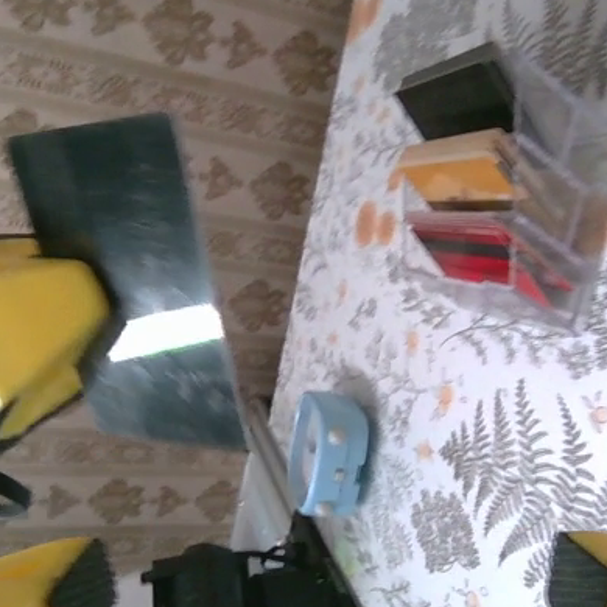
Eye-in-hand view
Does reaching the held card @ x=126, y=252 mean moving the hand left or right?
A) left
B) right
A
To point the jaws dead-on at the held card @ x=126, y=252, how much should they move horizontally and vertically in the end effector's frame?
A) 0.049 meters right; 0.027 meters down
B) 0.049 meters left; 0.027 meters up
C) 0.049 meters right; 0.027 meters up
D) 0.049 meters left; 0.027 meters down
B
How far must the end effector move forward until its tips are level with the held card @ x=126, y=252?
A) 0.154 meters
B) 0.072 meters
B
